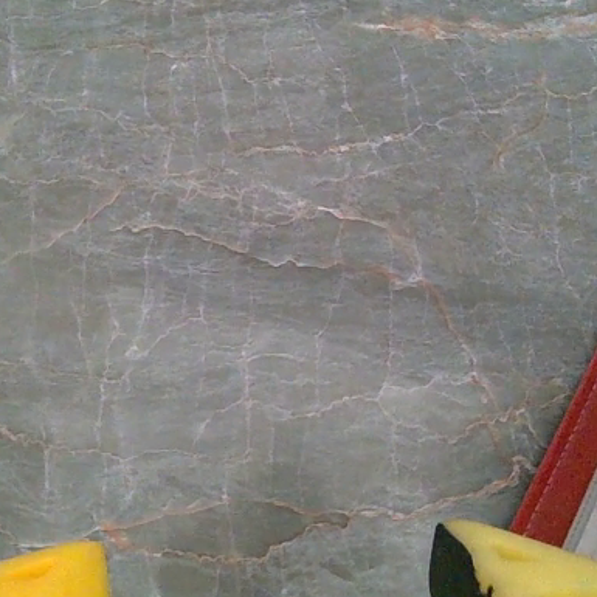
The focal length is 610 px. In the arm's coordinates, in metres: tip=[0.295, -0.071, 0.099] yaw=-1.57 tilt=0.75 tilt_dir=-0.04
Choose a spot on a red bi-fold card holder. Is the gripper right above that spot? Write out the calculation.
Red bi-fold card holder: at (545, 515)
Spot straight below the gripper: (263, 538)
Gap right in the picture ≈ 0.083 m
Gap up in the picture ≈ 0.005 m
Picture right, in the arm's axes = (cos(yaw), sin(yaw)) = (cos(-1.57), sin(-1.57)) = (0.001, -1.000)
Picture up, in the arm's axes = (-sin(yaw), cos(yaw)) = (1.000, 0.001)
Move = gap right × picture right + gap up × picture up = 0.083 × (0.001, -1.000) + 0.005 × (1.000, 0.001) = (0.005, -0.083) m
New position = tip + move = (0.295, -0.071) + (0.005, -0.083) = (0.300, -0.154) m
Length of the move = √(0.005² + (-0.083)²) = 0.083 m
Lined up (within 0.02 m)? 0.083 ≥ 0.02, so no
